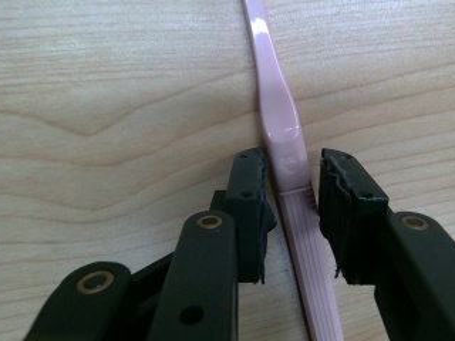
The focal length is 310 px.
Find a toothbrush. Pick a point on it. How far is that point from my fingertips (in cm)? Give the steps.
Where the fingertips would meet: at (289, 176), depth ≈ 11.2 cm
Toothbrush: at (276, 107), depth ≈ 10.1 cm
Forward = object depth − fingertip depth = 10.1 − 11.2 = -1.1 cm
Right of the fingertips ≈ -0.5 cm
Down from the fingertips ≈ -2.3 cm
Distance = √(forward² + right² + down²) = √((-1.1)² + (-0.5)² + (-2.3)²) = 2.6 cm
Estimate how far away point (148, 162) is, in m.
0.100
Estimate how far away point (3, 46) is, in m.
0.087
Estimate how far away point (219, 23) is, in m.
0.094
